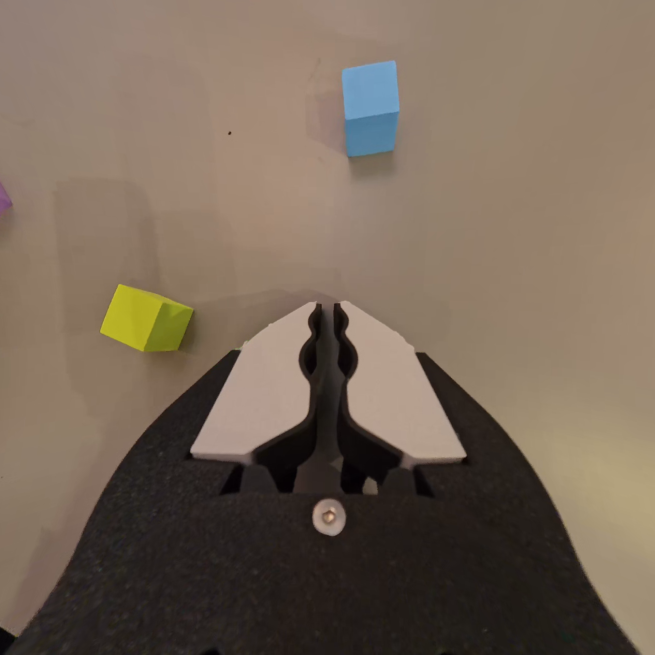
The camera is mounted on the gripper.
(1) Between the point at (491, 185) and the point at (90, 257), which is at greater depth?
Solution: The point at (90, 257), it's more distant.
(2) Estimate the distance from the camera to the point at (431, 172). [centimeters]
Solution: About 14.6 cm.
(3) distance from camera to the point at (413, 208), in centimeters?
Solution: 14.6 cm or so.
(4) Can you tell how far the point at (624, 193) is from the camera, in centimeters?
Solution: That's 13.4 cm.
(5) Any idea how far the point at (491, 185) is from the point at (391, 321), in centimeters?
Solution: About 8.7 cm, straight-line.
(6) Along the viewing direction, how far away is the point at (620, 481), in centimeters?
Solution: Around 12.6 cm.
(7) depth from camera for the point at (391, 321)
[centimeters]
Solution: Approximately 14.3 cm.
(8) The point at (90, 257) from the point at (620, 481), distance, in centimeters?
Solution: 30.1 cm or so.
